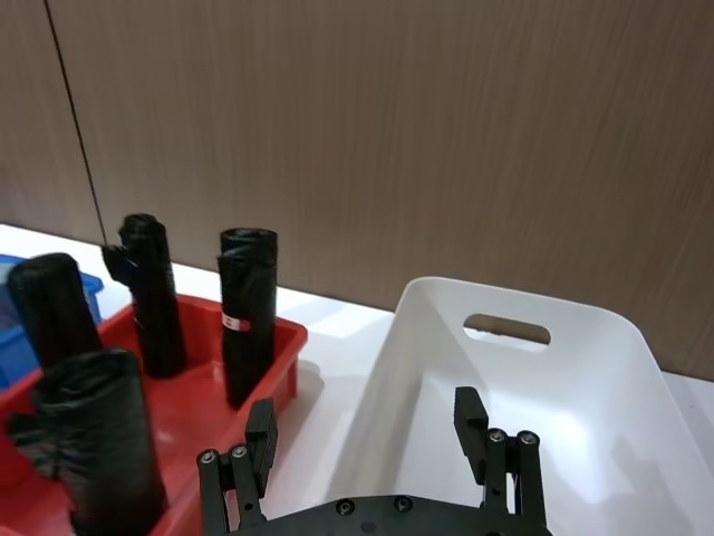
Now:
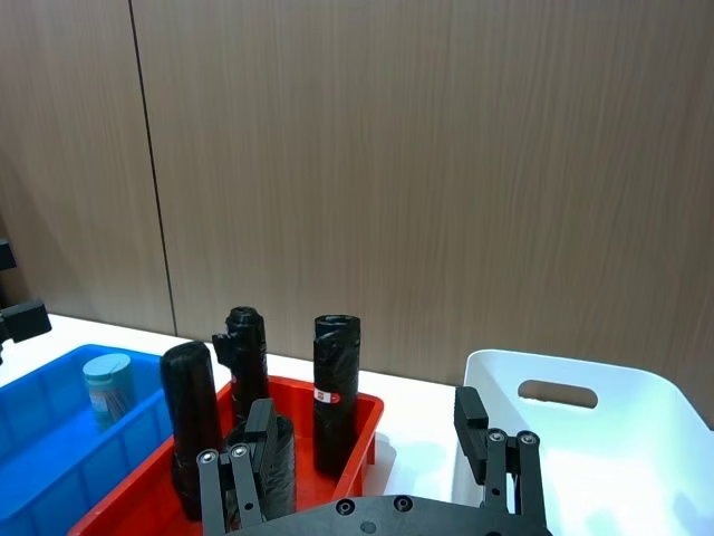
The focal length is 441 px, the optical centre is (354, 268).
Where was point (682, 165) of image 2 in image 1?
[694, 61]
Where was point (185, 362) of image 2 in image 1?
[37, 278]
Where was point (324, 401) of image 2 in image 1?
[232, 328]
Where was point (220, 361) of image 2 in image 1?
[114, 278]
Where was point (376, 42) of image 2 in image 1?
out of view
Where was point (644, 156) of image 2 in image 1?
[648, 47]
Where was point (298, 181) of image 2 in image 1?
[228, 64]
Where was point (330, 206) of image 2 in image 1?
[267, 98]
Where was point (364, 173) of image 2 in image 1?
[306, 57]
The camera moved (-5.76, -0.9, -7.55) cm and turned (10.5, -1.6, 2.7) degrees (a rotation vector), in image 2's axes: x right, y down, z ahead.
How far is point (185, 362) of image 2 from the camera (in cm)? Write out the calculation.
In image 1: (37, 278)
Lens distortion: small
With the camera's turn undone = (37, 278) rotated by (-10.5, 1.6, -2.7) degrees = (51, 374)
Parallax in x = 51 - 185 = -134 px
Pixels from centre = 51 - 354 = -303 px
Depth = (focal length * move right - pixels from centre * move ahead) / parallax = (441 * (-5.76) - (-303) * (-7.55)) / (-134) = (-2540.16 - 2287.65) / (-134) = -4827.81 / (-134) = 36.0 cm
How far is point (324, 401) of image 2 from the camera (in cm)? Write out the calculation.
In image 1: (232, 328)
Lens distortion: small
With the camera's turn undone = (232, 328) rotated by (-10.5, 1.6, -2.7) degrees = (245, 418)
Parallax in x = 245 - 324 = -79 px
Pixels from centre = 245 - 354 = -109 px
Depth = (focal length * move right - pixels from centre * move ahead) / parallax = (441 * (-5.76) - (-109) * (-7.55)) / (-79) = (-2540.16 - 822.95) / (-79) = -3363.11 / (-79) = 42.6 cm
